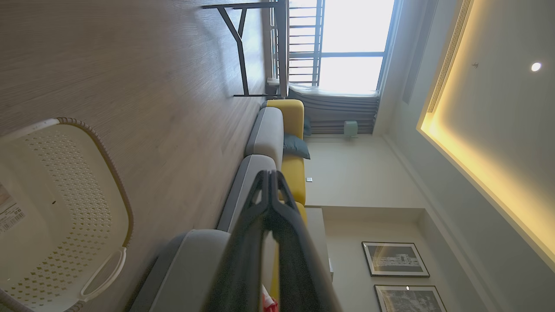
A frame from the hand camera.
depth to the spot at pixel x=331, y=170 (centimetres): 316
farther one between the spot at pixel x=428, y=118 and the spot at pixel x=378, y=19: spot at pixel x=378, y=19
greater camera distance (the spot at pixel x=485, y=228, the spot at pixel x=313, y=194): spot at pixel x=313, y=194
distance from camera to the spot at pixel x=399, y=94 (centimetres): 350
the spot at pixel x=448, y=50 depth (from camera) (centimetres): 225
